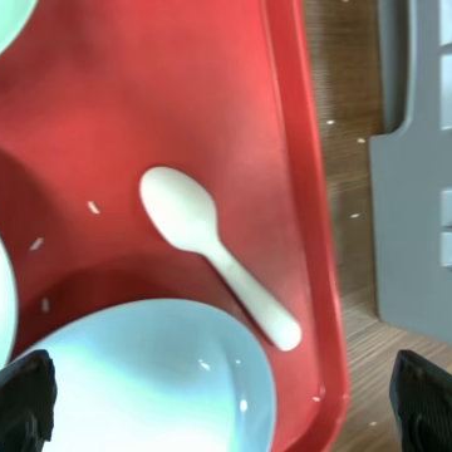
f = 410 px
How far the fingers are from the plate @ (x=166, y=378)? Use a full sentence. From the fingertips, the distance to the plate @ (x=166, y=378) comes to 15.1 cm.
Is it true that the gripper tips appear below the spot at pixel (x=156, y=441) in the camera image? No.
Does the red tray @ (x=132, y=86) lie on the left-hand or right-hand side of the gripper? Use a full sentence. Relative to my fingers, the red tray is on my left.
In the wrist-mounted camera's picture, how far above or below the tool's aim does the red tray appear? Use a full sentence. Relative to where the jaws point in the wrist view, the red tray is 4.7 cm up.
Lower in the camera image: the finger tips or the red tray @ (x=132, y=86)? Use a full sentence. In the camera image, the finger tips appear lower than the red tray @ (x=132, y=86).
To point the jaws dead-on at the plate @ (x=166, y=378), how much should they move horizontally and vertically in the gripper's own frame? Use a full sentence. To line the gripper up with the plate @ (x=166, y=378) in its own frame, it should move 3.4 cm left and 10.8 cm down.
